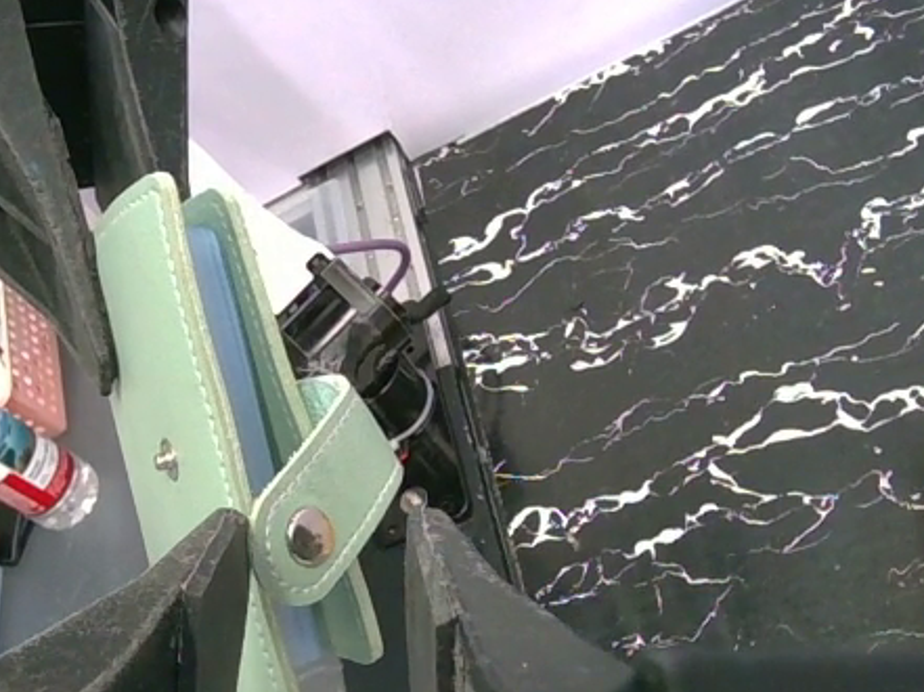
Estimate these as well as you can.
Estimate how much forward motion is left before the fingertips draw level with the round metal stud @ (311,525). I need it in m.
0.013 metres

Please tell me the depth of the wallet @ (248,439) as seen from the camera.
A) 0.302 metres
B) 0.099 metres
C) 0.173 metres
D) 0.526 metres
C

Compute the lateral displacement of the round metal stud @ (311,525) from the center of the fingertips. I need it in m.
0.003 metres to the left

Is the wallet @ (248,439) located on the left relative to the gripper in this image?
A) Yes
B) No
A

